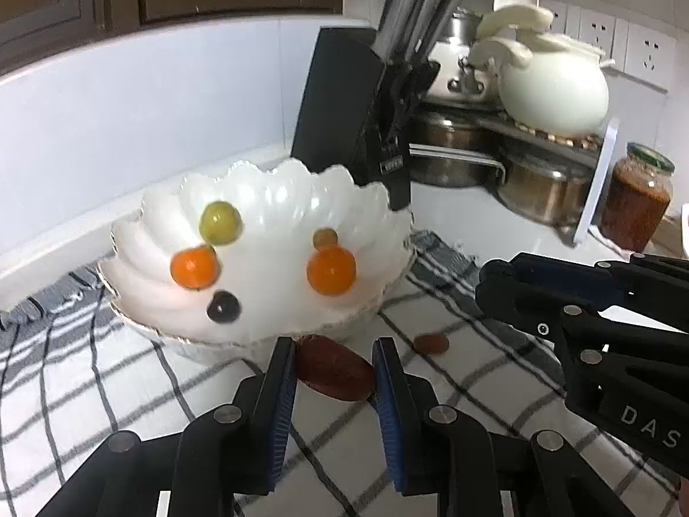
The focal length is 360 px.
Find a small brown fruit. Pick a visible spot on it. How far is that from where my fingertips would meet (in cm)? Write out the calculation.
Where the fingertips would meet: pixel (333, 350), depth ~ 13.1 cm
Small brown fruit: pixel (432, 343), depth ~ 27.6 cm
Forward = object depth - fingertip depth = 27.6 - 13.1 = 14.5 cm
Right of the fingertips ~ 7.9 cm
Down from the fingertips ~ 3.5 cm
Total distance = sqrt(forward**2 + right**2 + down**2) = sqrt(14.5**2 + 7.9**2 + 3.5**2) = 16.9 cm
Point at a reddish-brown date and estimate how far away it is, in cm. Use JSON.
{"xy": [336, 368], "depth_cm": 11.5}
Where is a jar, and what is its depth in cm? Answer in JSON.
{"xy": [636, 199], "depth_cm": 35.2}
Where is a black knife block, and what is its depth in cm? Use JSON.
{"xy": [356, 117], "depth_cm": 36.8}
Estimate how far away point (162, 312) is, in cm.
28.8
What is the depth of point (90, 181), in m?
0.343
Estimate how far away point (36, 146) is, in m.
0.274
